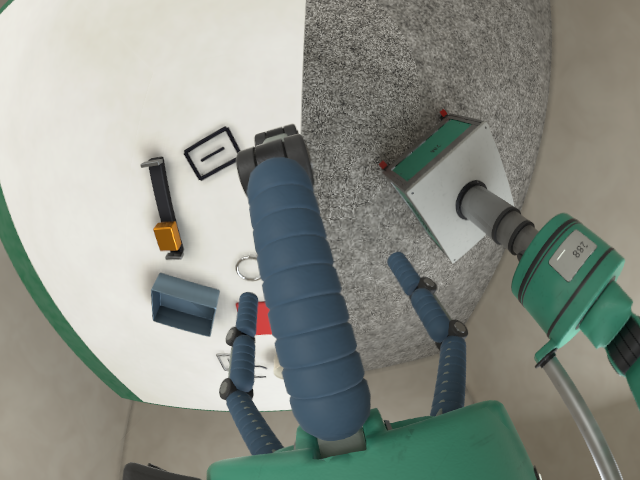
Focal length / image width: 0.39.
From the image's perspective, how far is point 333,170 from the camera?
113.3cm

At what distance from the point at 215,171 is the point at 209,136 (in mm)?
53

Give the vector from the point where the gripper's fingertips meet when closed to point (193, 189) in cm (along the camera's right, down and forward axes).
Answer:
(-18.8, -8.0, 16.5)

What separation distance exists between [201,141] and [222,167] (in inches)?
1.96

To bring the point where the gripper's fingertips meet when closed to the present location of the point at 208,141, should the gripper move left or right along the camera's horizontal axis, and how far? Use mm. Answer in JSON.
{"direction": "left", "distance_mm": 152}

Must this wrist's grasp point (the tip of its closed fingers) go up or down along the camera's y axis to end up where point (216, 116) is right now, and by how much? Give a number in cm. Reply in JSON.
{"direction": "up", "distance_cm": 17.3}

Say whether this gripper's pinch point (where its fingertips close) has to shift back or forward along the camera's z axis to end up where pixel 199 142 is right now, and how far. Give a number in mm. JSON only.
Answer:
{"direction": "forward", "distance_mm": 124}

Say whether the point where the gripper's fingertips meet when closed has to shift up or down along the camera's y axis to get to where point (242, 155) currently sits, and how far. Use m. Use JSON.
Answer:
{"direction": "up", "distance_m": 0.023}

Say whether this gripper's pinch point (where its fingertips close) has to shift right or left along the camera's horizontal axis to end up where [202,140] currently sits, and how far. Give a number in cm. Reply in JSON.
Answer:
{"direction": "left", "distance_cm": 15.8}

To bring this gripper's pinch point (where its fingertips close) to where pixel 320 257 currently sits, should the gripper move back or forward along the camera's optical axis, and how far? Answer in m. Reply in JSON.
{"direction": "back", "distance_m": 0.130}

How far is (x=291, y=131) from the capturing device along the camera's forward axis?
0.302 ft

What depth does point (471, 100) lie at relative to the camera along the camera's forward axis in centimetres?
100.3

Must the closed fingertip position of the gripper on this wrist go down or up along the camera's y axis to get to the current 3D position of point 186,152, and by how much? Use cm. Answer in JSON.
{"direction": "up", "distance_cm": 12.8}

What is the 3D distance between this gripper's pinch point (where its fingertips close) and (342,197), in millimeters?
1068

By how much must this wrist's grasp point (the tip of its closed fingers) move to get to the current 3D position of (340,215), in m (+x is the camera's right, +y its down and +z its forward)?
(0.112, -0.129, 1.093)

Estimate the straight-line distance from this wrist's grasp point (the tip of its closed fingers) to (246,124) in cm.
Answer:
22.9

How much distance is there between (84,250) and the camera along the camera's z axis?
350 mm

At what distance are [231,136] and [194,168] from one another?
7.3 centimetres

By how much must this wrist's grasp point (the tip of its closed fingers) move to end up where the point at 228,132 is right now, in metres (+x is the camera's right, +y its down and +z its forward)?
(-0.119, -0.150, 0.126)

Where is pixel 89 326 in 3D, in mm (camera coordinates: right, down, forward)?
(-670, 251, 463)
